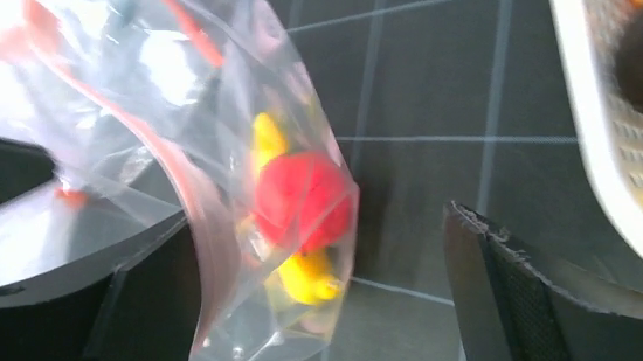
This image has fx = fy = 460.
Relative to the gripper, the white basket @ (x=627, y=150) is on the right.
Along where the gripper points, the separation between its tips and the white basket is 40 mm.
